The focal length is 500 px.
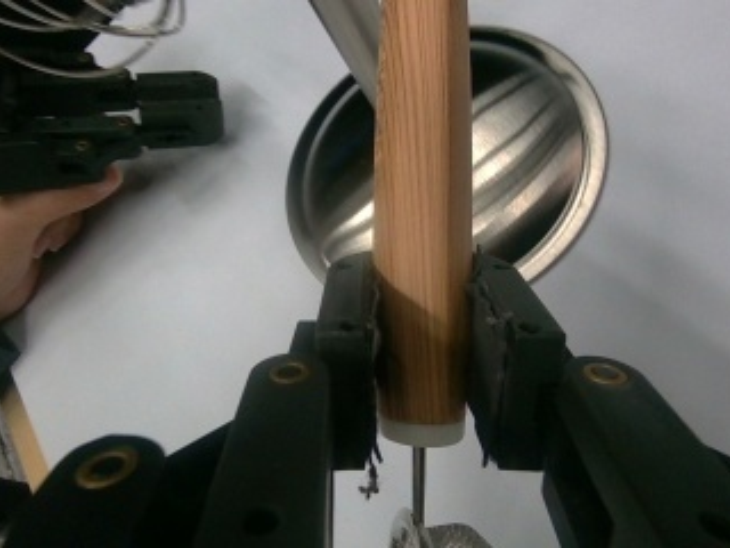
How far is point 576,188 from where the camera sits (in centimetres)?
19.6

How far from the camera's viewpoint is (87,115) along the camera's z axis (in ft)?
0.838

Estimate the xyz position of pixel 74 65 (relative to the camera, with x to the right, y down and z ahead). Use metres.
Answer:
(-0.147, -0.106, 0.250)

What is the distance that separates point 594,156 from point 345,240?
0.365 ft

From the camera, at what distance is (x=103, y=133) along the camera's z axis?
0.749 ft

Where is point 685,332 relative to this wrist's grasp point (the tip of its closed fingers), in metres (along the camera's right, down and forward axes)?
(0.101, 0.014, 0.057)

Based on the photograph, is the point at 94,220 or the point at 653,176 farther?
the point at 94,220

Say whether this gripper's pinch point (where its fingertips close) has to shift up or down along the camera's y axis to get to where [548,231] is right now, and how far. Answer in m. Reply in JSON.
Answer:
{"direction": "up", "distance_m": 0.023}

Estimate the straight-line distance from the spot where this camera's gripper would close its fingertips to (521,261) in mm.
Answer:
99

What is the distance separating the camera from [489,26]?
23.8cm

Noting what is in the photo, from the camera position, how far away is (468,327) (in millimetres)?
93

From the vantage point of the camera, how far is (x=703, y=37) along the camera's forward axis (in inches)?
7.86

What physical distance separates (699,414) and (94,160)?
263mm

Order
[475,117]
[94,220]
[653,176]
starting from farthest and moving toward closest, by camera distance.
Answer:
[94,220] → [475,117] → [653,176]

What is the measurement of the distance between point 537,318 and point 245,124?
0.248 metres

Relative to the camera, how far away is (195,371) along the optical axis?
0.242 metres

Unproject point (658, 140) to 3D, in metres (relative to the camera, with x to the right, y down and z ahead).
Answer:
(0.116, -0.053, 0.194)

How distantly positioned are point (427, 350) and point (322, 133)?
0.187m

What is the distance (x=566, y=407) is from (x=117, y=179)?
246 millimetres

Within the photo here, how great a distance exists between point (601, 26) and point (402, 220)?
18.8 centimetres

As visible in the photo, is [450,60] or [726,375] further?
[726,375]

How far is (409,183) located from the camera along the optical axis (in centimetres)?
9.4

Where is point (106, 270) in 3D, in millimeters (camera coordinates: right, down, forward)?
(-150, -2, 288)

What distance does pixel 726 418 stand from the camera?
15.7 centimetres

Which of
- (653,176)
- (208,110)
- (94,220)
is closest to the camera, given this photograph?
(653,176)

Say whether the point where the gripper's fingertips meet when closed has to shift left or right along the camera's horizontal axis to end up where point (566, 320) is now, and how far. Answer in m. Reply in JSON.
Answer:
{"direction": "right", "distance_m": 0.066}
